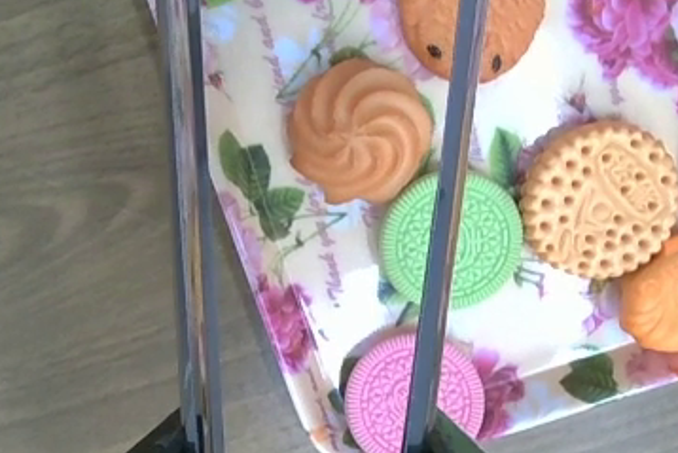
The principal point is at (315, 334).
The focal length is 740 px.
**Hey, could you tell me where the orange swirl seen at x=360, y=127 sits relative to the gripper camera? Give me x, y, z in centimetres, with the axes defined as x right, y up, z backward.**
(1.3, 5.8, -20.8)

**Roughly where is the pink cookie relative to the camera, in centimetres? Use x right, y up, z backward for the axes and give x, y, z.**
(2.0, -1.7, -23.8)

